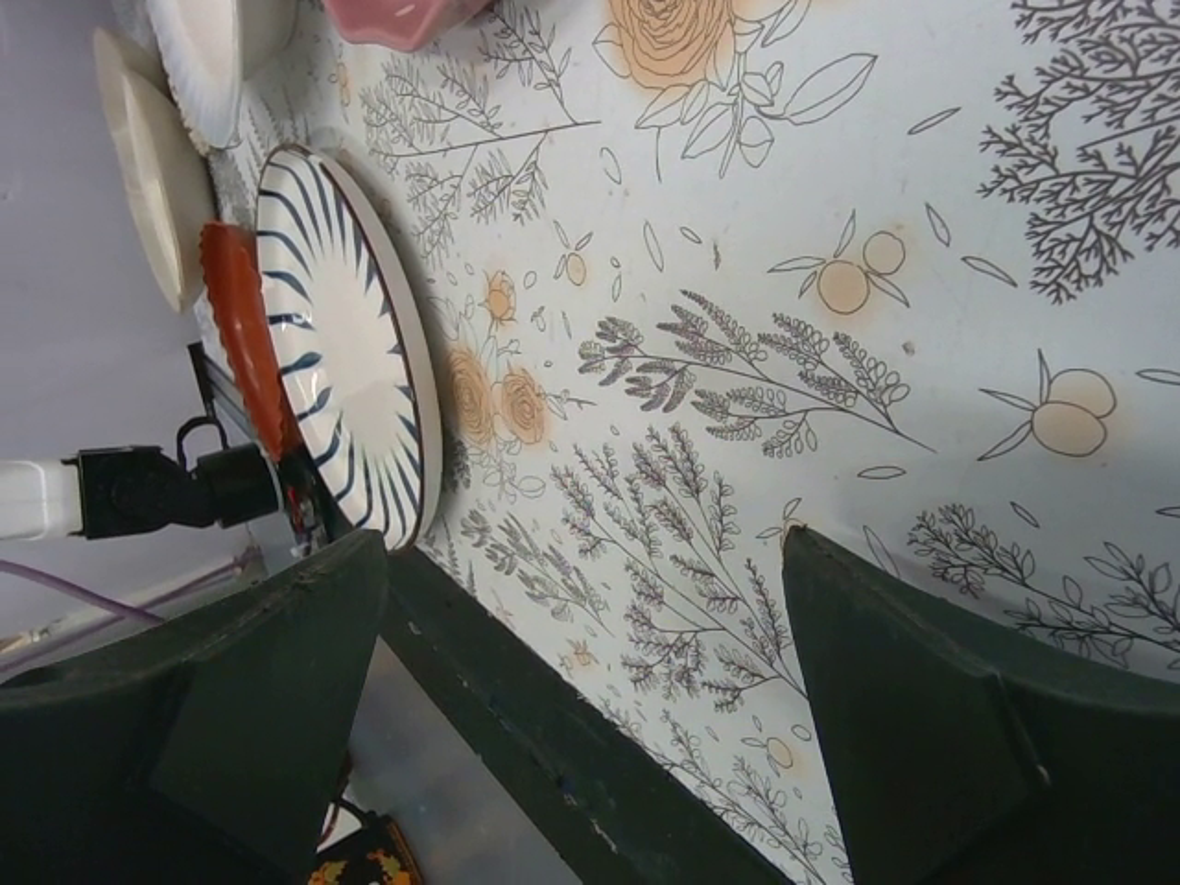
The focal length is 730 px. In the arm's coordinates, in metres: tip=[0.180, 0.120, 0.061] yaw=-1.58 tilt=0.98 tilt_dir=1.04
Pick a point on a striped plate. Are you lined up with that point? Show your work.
Striped plate: pixel (342, 351)
Going straight down, the gripper lands at: (753, 474)
Gap right in the image: about -0.267 m
Gap up in the image: about -0.033 m (as if seen from straight overhead; perspective puts the point's pixel above the landing spot)
Image right, in the arm's axes = (cos(yaw), sin(yaw)) = (cos(-1.58), sin(-1.58)) = (-0.009, -1.000)
Image up, in the arm's axes = (-sin(yaw), cos(yaw)) = (1.000, -0.009)
Move = gap right * image right + gap up * image up = -0.267 * (-0.009, -1.000) + (-0.033) * (1.000, -0.009) = (-0.031, 0.267) m
Goal = tip + move = (0.180, 0.120) + (-0.031, 0.267) = (0.149, 0.387) m
Length of the move = sqrt((-0.031)^2 + 0.267^2) = 0.269 m
Lined up (within 0.02 m)? 0.269 >= 0.02, so no
